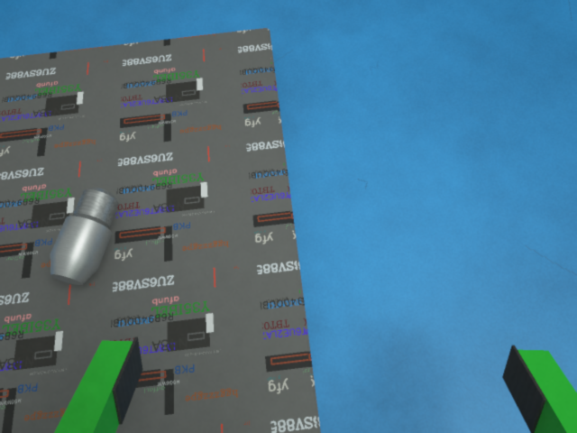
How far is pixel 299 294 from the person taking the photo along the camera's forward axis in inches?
6.91

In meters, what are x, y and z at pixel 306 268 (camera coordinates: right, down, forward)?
(0.007, 0.020, 0.190)

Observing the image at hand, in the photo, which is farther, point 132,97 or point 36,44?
point 36,44

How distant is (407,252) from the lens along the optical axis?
191 mm

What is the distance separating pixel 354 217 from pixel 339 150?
3.3cm

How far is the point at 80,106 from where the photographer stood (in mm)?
215

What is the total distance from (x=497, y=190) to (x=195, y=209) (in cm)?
12.4

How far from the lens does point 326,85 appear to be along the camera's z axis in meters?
0.23

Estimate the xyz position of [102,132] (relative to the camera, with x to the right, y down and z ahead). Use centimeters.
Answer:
(-8.1, -3.6, 20.9)

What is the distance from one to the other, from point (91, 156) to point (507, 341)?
180mm

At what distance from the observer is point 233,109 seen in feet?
0.69

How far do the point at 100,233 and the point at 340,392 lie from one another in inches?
4.06

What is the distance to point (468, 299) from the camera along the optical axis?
7.18 inches

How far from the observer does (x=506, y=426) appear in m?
0.16

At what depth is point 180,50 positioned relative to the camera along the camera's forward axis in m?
0.23

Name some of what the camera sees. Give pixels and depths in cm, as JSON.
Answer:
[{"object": "plug", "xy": [84, 237], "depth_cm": 17.1}, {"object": "book", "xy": [168, 242], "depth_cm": 18.6}]

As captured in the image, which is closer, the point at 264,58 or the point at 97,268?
the point at 97,268

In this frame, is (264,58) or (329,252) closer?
(329,252)
